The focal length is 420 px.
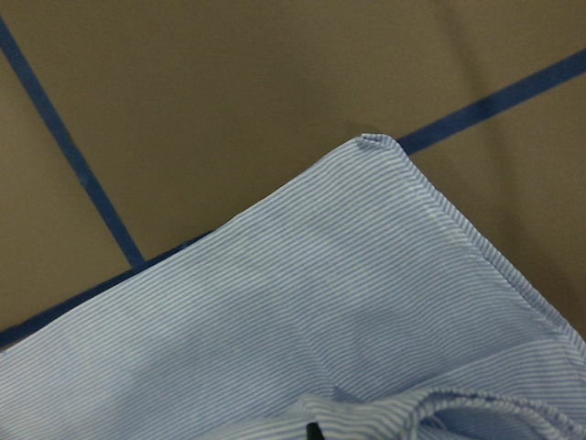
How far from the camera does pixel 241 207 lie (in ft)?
0.719

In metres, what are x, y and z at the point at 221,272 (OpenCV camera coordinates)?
(-0.038, 0.028, 0.223)

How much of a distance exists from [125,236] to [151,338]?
0.058 metres

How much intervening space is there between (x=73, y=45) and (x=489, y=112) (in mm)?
205

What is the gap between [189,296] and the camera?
22.7 cm

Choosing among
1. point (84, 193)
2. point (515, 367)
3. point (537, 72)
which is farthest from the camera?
point (84, 193)

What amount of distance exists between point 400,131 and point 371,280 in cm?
7.4

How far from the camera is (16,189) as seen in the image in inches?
9.27

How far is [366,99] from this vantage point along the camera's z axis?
0.200 m

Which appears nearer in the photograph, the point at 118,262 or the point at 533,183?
the point at 533,183

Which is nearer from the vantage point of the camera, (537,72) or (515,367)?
(537,72)

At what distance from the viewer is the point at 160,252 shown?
0.231m

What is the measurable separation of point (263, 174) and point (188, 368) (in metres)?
0.117

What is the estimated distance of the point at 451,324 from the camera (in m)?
0.210

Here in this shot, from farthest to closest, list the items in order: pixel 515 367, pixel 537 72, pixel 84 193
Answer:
pixel 84 193 > pixel 515 367 > pixel 537 72

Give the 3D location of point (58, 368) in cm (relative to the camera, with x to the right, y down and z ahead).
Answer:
(-13.9, 8.8, 24.9)

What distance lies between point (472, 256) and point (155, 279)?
163 millimetres

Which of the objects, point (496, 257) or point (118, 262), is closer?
point (496, 257)

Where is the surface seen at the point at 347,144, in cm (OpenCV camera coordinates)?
(2.5, -3.5, 20.0)

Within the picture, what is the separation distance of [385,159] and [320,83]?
48 mm

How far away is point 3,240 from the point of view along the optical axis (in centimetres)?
24.4

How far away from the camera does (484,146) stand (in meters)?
0.196

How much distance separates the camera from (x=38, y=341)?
24.8 centimetres
